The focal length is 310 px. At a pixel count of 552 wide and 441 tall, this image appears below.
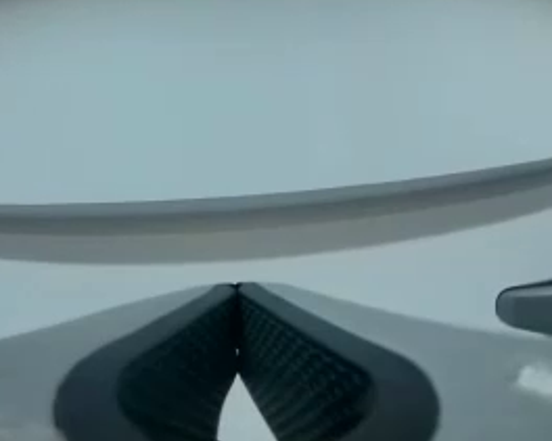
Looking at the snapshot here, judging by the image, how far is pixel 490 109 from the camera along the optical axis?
3.389ft

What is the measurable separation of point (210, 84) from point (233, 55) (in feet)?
0.528

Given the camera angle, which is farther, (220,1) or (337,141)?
(220,1)

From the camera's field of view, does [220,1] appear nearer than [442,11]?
Yes

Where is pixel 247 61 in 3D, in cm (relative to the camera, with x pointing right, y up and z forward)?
(-8.8, 54.7, 99.5)

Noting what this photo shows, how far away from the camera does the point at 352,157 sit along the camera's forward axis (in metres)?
0.922

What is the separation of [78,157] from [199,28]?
67.8 cm

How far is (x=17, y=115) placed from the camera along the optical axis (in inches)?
33.37

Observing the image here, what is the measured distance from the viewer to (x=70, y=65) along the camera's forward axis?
927 mm

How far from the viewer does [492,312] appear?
0.990 metres

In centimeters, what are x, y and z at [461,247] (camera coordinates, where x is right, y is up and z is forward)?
(61.2, -11.5, 103.7)

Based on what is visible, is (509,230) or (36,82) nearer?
(36,82)

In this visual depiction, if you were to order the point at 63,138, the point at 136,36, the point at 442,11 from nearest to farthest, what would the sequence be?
the point at 63,138
the point at 136,36
the point at 442,11

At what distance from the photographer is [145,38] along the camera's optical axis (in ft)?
3.260

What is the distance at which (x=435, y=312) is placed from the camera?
978 millimetres

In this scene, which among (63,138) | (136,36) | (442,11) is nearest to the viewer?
(63,138)

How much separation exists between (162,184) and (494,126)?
1.137m

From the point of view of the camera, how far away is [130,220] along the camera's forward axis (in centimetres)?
96.1

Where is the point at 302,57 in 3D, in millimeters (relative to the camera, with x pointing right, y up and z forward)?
(109, 570, 1022)

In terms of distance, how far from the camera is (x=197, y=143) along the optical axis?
0.887 meters

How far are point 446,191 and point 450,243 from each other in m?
0.182

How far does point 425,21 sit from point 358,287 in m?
1.119

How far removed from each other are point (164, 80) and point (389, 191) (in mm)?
830
